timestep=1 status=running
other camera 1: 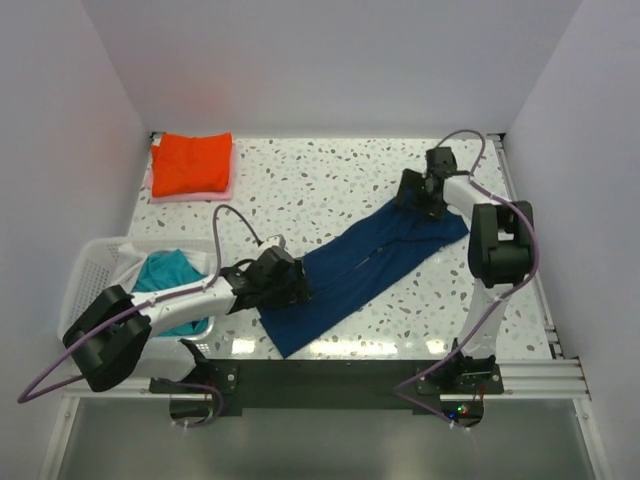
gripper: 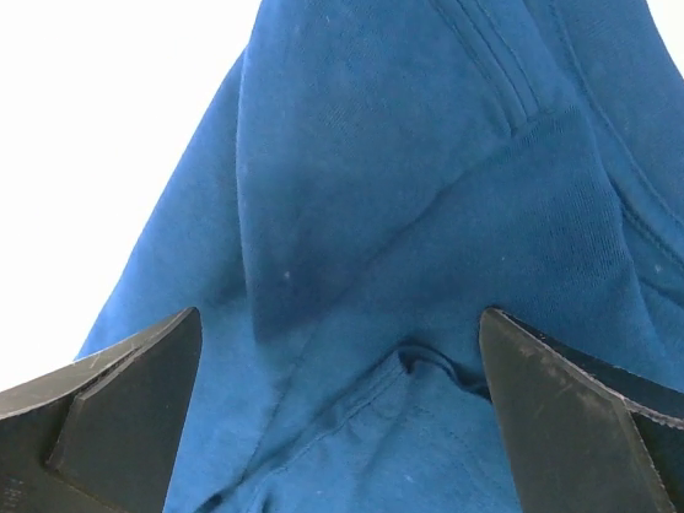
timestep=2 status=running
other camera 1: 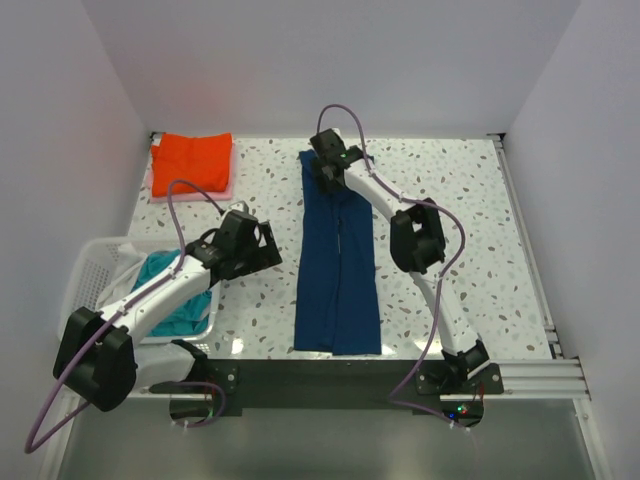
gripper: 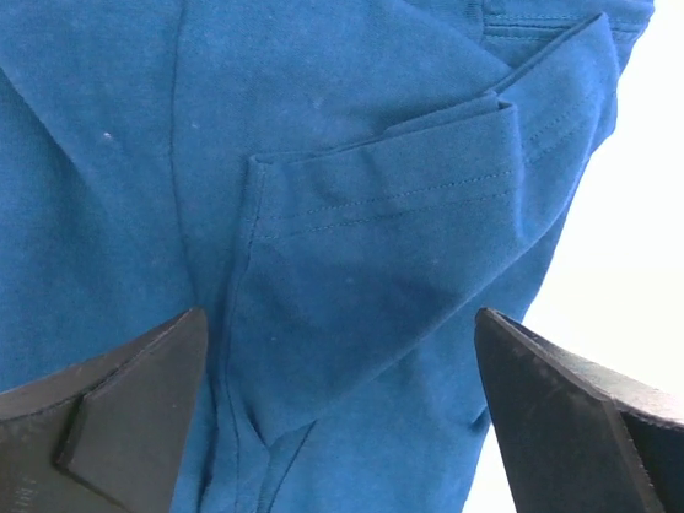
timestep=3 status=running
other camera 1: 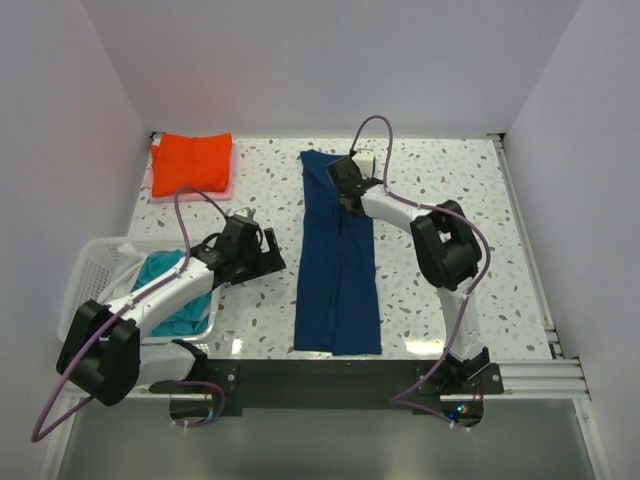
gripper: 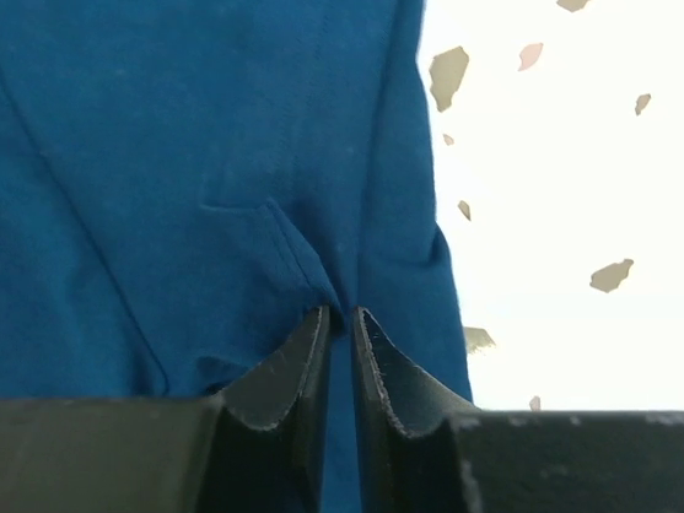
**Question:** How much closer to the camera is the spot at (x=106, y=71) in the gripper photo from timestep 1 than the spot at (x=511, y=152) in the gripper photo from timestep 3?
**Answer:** 3.4 centimeters

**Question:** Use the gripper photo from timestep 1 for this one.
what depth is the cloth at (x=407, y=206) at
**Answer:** 13.3 centimeters

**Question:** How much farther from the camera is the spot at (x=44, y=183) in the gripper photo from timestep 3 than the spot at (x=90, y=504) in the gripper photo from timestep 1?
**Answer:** 8.1 centimeters

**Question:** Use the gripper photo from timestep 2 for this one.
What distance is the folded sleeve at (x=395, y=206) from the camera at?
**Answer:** 16.5 centimeters

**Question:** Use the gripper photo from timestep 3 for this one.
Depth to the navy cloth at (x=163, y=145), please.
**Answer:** 16.7 centimeters

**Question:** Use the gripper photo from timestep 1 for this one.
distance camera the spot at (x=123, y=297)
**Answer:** 16.4 centimeters

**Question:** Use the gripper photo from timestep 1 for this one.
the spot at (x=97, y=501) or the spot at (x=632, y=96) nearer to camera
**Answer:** the spot at (x=97, y=501)

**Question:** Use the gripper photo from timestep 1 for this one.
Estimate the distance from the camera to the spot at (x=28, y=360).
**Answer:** 21.3 centimeters

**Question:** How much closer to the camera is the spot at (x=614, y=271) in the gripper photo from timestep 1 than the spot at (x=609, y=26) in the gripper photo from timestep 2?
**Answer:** 2.9 centimeters

